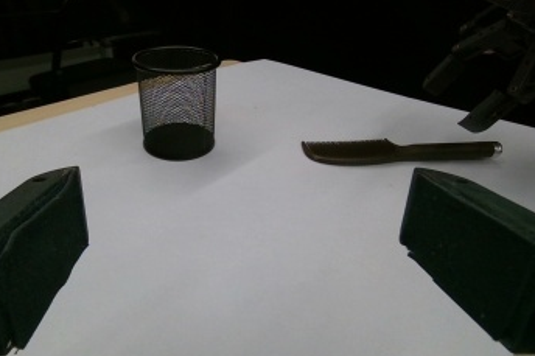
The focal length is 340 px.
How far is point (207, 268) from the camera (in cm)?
24.6
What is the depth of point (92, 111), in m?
0.466
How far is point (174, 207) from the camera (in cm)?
30.3
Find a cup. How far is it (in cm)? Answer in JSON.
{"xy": [173, 128], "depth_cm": 34.6}
